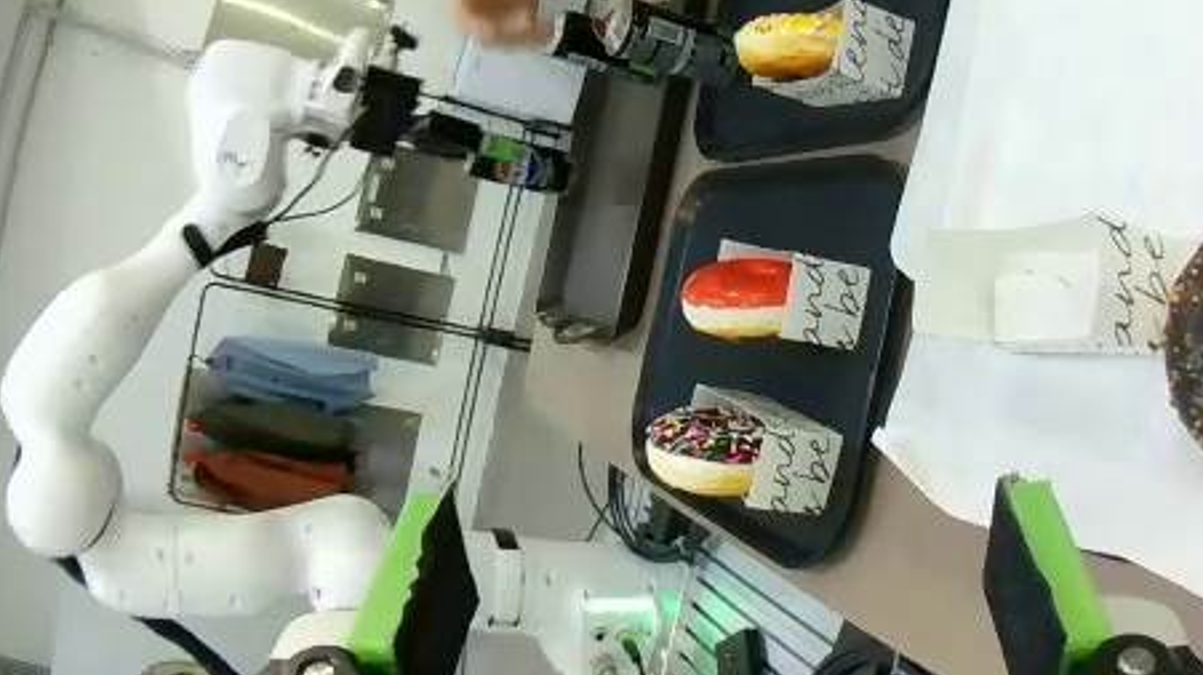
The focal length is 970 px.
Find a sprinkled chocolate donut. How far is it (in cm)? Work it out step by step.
Pixel: (705, 446)
Endpoints: (704, 409), (704, 494)
Apparent size = 494 - 409 = 85 px
True size: about 5.0 cm
Depth = focal length * true size / apparent size = 970 * 5.0 / 85 = 57.1 cm
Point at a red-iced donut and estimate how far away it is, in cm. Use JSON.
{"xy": [734, 297], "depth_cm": 58.0}
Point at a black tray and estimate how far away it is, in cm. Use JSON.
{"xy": [830, 206], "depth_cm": 61.2}
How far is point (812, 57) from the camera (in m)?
0.58
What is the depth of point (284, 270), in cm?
383.9
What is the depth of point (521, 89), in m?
4.03
